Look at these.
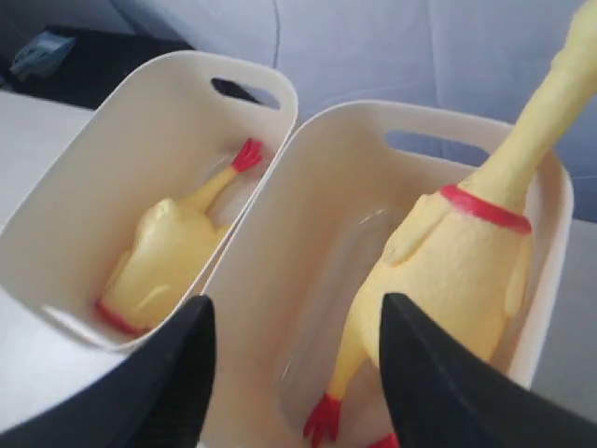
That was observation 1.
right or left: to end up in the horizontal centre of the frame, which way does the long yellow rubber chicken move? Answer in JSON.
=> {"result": "left"}
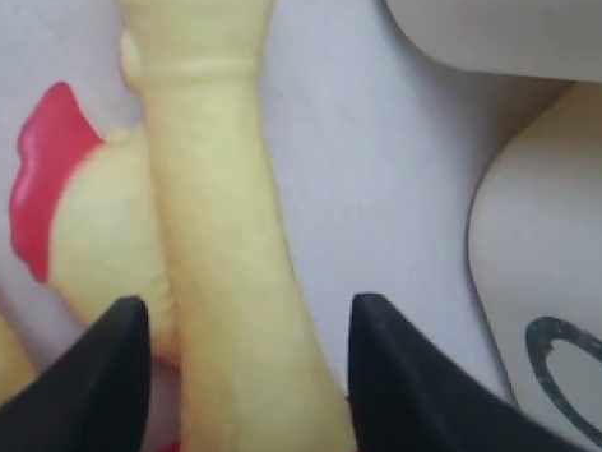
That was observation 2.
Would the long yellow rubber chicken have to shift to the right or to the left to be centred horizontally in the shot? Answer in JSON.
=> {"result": "right"}
